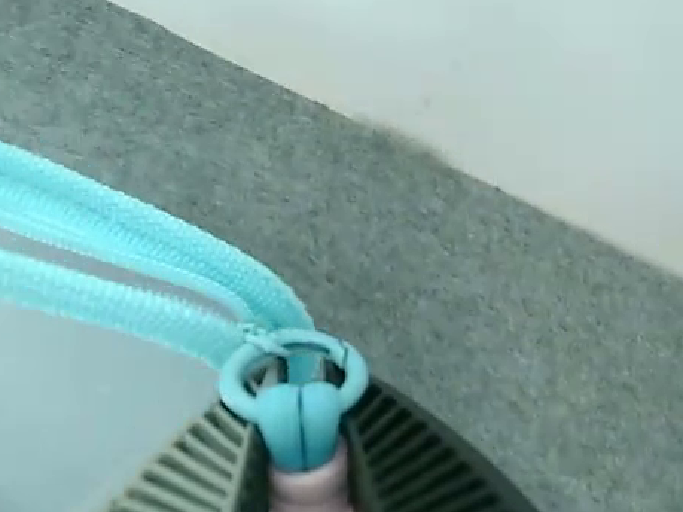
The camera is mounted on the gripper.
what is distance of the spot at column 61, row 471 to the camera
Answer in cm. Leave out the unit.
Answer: 28.5
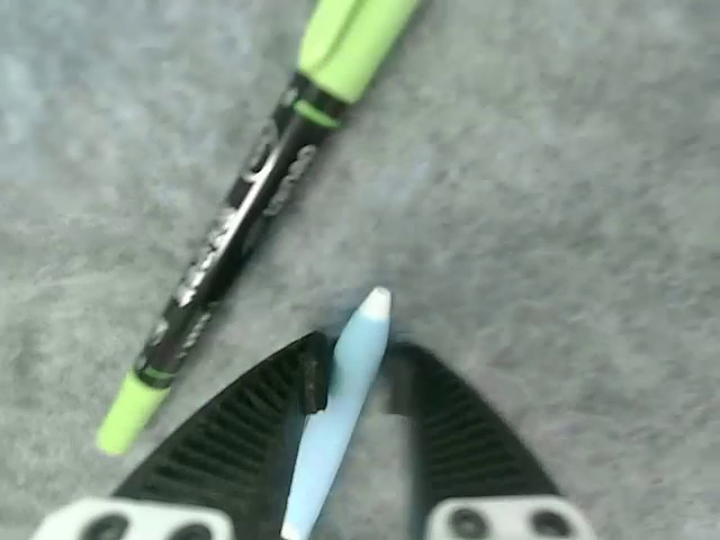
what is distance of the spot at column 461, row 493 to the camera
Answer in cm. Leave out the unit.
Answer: 8.4
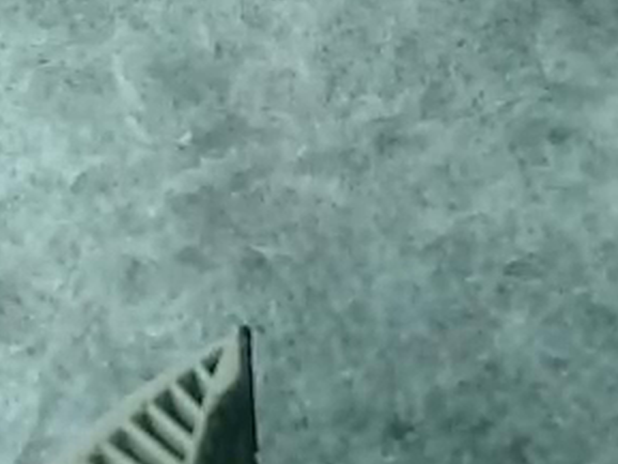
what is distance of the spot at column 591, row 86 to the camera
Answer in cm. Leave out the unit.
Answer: 15.0
